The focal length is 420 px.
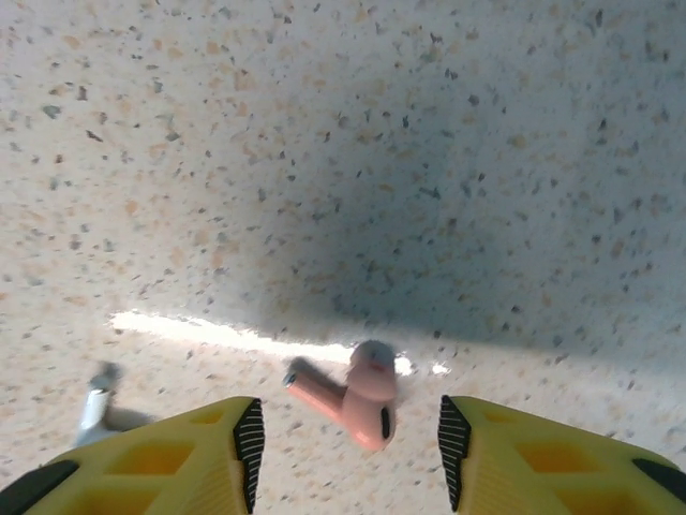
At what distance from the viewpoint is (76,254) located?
0.12 m

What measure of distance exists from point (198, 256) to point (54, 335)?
5.4 cm

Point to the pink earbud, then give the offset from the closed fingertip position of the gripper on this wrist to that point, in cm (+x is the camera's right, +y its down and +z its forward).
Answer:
(359, 400), offset (0.3, 0.4, 2.2)

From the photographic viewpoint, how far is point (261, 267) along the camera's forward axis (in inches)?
4.38

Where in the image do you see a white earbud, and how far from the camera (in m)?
(94, 412), 0.125 m

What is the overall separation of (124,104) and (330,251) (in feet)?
0.20

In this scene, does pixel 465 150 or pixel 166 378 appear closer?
pixel 465 150

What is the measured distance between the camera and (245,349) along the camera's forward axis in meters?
0.12

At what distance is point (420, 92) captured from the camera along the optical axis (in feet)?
0.31

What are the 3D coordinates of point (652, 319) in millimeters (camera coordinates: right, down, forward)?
(78, 15, 105)

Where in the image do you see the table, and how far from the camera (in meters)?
[429,161], 0.099 meters

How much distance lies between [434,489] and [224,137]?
117 mm

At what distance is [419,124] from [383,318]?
0.05 meters

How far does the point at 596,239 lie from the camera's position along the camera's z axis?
10.1cm

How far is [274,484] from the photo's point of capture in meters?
0.13

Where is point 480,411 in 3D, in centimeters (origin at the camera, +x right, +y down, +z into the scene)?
(2.6, 2.9, 8.0)

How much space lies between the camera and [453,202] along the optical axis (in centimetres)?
10.2

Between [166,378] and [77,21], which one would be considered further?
[166,378]

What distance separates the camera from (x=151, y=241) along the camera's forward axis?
112 millimetres
